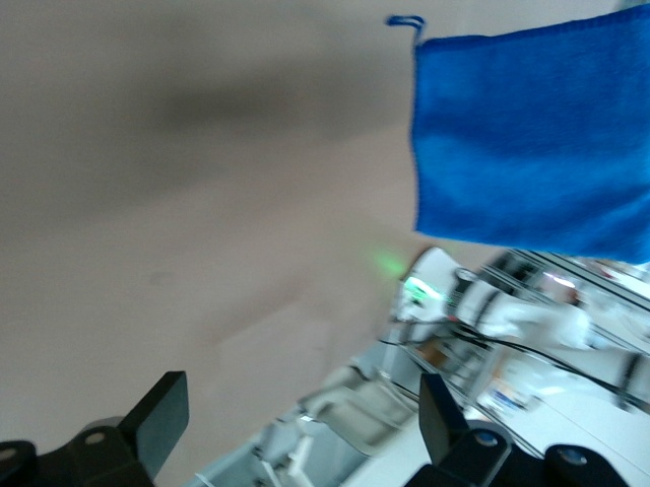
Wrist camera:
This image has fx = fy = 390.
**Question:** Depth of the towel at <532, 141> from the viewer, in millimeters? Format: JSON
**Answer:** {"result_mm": 314}

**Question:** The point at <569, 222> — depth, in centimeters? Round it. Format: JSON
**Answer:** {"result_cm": 34}

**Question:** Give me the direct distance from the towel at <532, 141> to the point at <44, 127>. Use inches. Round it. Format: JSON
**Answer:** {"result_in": 16}

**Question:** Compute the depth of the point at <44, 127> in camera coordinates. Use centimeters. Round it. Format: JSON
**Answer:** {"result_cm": 34}

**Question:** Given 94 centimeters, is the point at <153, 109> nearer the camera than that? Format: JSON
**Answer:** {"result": true}

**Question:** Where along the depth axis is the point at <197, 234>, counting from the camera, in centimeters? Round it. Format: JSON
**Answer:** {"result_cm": 50}

